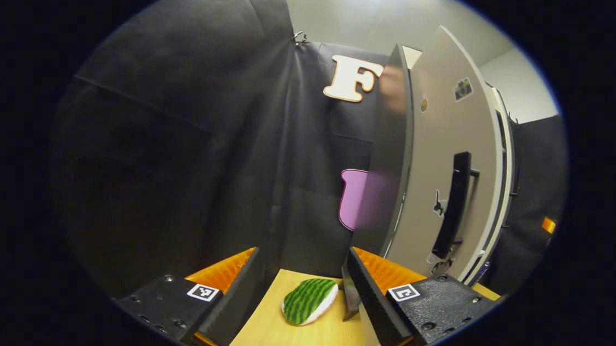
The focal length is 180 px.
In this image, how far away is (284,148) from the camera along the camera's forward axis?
27.60 inches

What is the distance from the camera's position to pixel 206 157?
0.339 m

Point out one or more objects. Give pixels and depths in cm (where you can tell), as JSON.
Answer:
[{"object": "striped green toy", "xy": [309, 300], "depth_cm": 39.3}, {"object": "table", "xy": [261, 339]}]

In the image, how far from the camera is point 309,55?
716 millimetres

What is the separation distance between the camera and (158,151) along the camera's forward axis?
8.25 inches

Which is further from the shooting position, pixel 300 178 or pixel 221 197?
pixel 300 178

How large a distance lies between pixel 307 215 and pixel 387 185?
0.417m

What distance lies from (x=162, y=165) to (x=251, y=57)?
0.414 metres

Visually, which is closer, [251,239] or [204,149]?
[204,149]

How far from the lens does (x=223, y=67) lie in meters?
0.302

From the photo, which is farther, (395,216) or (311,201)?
(311,201)

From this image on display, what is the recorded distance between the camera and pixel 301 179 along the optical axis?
74.4 centimetres

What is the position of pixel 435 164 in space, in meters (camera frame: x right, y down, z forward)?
(0.233, -0.017, 0.259)

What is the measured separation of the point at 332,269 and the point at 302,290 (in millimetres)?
347

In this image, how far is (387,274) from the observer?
0.294 feet

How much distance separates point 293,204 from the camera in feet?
2.454

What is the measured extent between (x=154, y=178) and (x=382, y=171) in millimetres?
567

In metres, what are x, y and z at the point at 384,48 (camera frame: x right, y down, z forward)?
(0.440, -0.799, 0.675)
